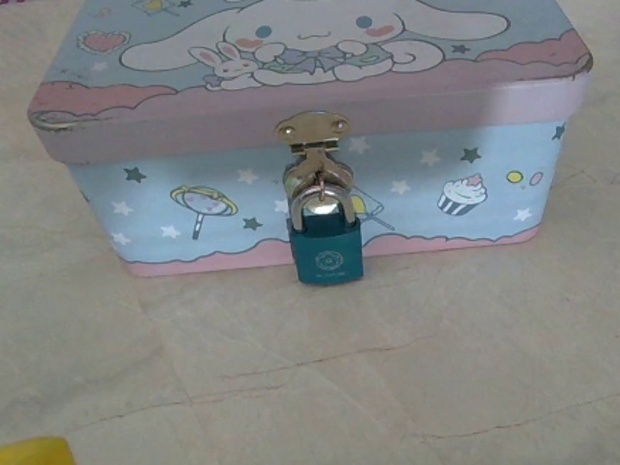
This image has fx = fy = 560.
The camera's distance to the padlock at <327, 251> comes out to 19.8 cm.
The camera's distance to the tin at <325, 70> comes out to 17.6 cm.
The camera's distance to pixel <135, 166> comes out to 18.4 cm.
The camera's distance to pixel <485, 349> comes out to 18.4 cm.
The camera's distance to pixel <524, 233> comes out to 21.1 cm.
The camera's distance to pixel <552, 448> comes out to 15.9 cm.
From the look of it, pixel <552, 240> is 21.4 cm from the camera.
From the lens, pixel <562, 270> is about 20.3 cm away.
